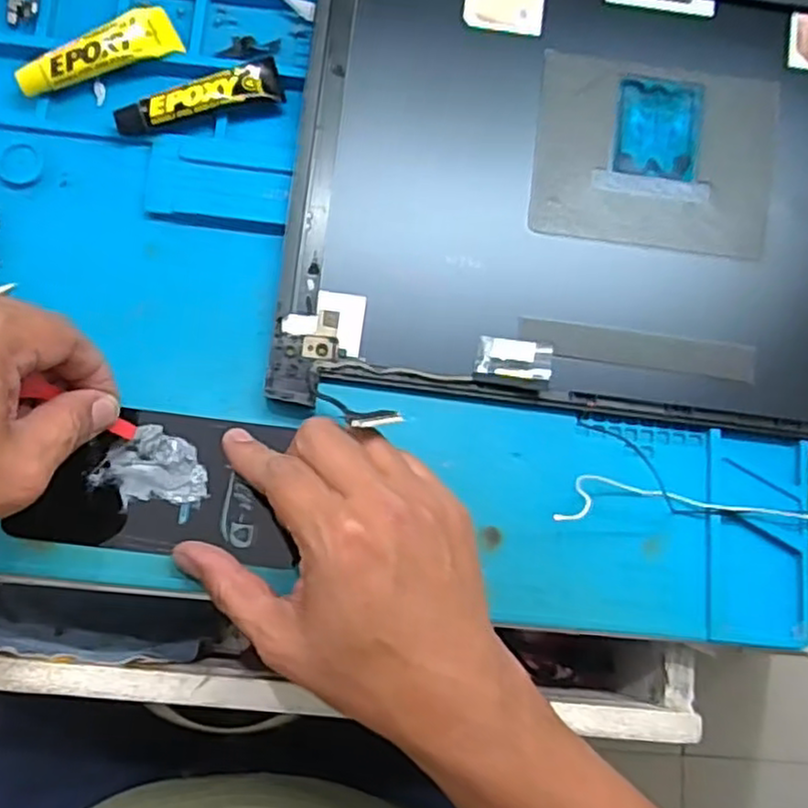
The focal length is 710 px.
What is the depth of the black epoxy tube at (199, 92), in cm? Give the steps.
Endpoints: (114, 118), (279, 79)
True size: about 8.7 cm
Apparent size = sqrt((279 - 114)^2 + (118 - 79)^2) = 170 px
Depth = focal length * true size / apparent size = 710 * 8.7 / 170 = 36.3 cm
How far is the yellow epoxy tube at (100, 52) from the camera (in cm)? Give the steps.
Endpoints: (15, 74), (174, 26)
True size: about 8.6 cm
Apparent size = sqrt((174 - 15)^2 + (74 - 26)^2) = 166 px
Depth = focal length * true size / apparent size = 710 * 8.6 / 166 = 36.8 cm
